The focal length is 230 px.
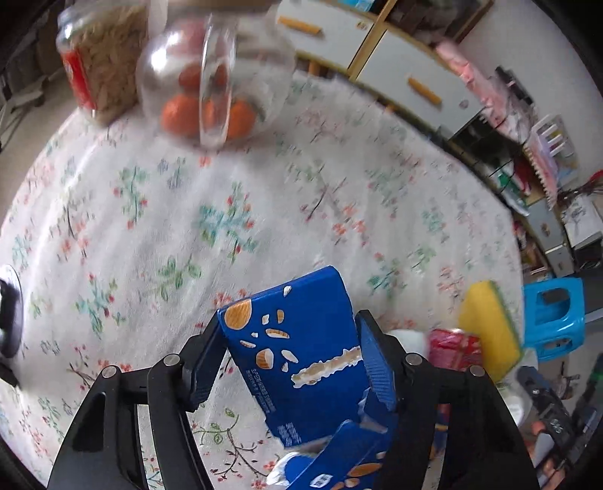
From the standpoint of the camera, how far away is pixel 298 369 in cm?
10.0

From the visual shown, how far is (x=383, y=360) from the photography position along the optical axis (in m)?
0.073

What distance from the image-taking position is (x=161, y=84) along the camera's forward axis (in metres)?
0.116

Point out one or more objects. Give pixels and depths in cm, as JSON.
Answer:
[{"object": "blue carton", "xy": [297, 350], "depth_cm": 10.0}]

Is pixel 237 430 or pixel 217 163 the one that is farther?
pixel 217 163

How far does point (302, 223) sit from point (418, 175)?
0.188 metres

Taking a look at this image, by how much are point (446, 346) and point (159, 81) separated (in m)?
0.312

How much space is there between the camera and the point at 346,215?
0.649 ft

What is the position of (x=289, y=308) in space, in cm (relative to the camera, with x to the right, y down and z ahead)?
(-0.2, 2.4, 9.9)

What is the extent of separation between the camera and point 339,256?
0.183 meters

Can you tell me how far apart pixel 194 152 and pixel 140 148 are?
0.056m

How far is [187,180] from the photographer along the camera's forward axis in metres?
0.166

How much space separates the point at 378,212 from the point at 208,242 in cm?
15.6

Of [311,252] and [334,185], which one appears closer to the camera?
[311,252]

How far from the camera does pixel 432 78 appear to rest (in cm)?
46.0

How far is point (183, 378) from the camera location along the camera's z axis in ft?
0.208

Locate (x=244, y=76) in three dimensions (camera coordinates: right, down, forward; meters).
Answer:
(-0.038, -0.133, 0.133)

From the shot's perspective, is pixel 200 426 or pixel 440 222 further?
pixel 440 222
